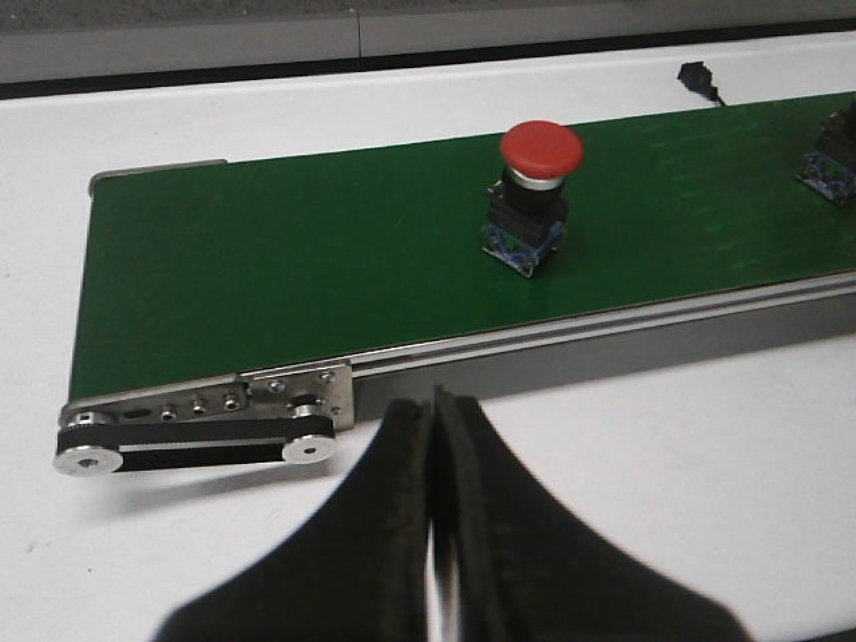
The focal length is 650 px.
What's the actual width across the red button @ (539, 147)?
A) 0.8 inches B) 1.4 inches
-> B
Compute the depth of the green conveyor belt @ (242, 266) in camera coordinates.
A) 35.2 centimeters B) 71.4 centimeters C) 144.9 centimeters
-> A
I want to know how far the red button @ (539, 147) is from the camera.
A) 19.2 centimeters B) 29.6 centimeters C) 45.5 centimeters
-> B
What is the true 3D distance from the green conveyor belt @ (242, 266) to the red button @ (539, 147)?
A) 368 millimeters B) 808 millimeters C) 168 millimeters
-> C
